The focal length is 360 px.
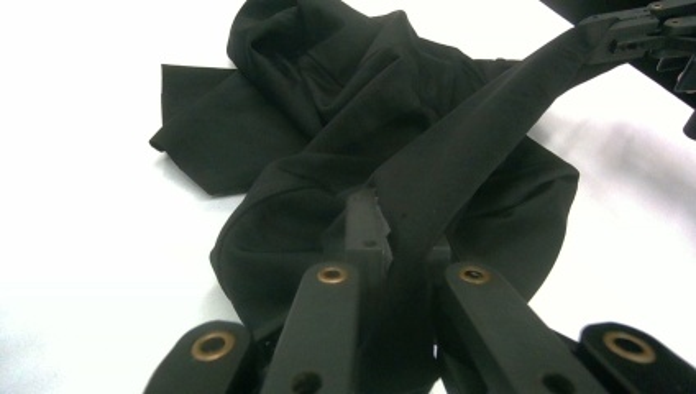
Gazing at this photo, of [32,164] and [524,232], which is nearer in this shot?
[32,164]

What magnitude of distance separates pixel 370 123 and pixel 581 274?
0.546 feet

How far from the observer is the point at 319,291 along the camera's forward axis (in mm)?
68

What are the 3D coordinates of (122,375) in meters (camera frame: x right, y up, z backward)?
(-0.083, -0.066, -0.130)

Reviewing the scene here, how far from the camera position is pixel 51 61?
19.7 cm

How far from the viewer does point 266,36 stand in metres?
0.20

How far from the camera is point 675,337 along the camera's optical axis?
0.22m

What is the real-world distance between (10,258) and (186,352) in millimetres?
137

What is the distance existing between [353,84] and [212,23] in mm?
129

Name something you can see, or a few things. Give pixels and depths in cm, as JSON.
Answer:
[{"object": "cloth", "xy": [345, 105], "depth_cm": 20.0}]

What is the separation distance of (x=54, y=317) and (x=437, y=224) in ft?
0.48

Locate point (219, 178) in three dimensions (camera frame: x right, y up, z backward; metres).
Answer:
(-0.065, 0.010, -0.179)

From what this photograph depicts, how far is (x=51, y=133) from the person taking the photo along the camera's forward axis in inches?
6.83

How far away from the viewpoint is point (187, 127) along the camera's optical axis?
7.11 inches

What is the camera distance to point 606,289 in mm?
225

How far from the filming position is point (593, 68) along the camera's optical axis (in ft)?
0.74

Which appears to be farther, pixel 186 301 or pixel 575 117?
pixel 575 117

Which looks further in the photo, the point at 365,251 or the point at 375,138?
the point at 375,138
